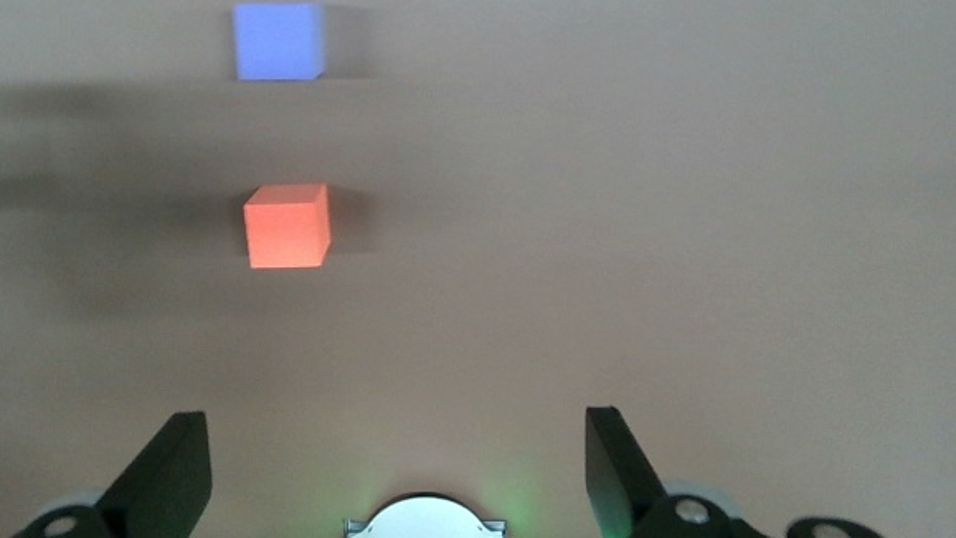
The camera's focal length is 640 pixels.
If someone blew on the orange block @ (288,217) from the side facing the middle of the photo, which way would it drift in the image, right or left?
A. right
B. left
B
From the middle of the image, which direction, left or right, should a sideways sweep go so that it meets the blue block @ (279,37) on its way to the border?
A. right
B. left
B
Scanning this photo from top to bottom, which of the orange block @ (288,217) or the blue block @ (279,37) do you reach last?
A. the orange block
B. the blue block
A
